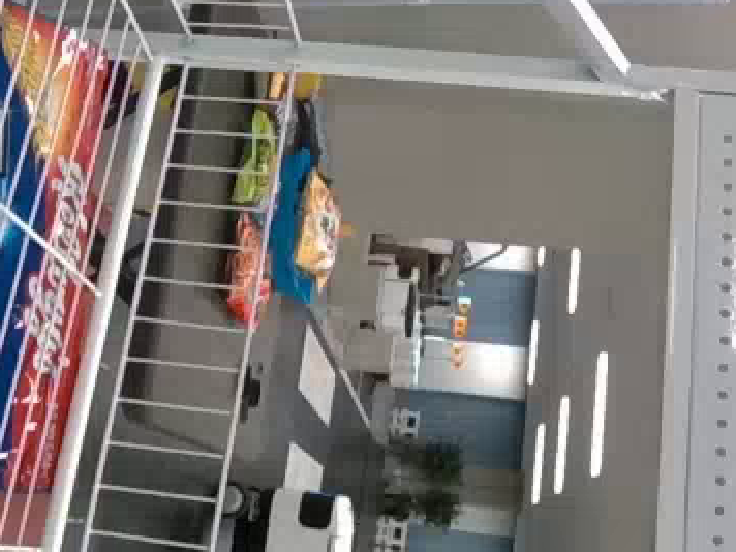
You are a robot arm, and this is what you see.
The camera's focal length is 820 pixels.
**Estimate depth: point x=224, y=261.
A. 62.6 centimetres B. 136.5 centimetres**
B. 136.5 centimetres

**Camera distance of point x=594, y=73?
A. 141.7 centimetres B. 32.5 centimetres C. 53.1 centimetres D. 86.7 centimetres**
C. 53.1 centimetres

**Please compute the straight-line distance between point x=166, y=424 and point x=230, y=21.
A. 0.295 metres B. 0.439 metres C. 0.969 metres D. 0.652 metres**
D. 0.652 metres

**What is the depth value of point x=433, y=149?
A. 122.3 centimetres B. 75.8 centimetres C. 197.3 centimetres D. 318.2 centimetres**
C. 197.3 centimetres

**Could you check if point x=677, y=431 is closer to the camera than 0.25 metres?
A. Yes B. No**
B. No

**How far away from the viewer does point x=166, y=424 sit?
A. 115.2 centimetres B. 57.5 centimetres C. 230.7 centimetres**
A. 115.2 centimetres

